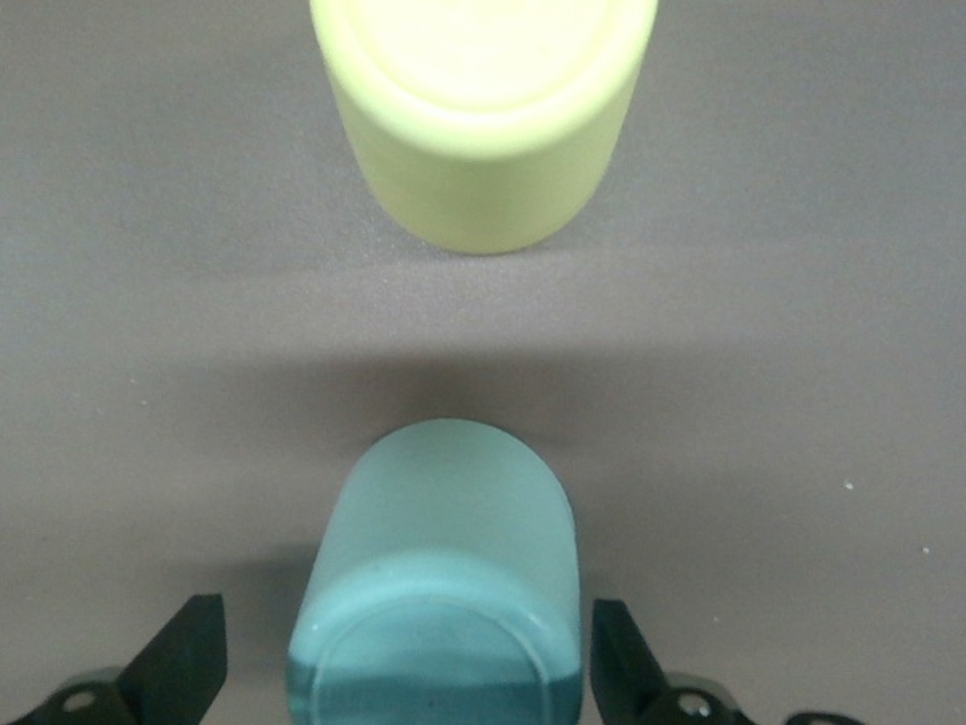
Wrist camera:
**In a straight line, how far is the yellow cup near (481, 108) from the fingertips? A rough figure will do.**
I'd put it at 12 centimeters.

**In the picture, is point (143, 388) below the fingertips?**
No.

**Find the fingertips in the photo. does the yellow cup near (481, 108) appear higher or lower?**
The yellow cup near (481, 108) is higher in the photo.

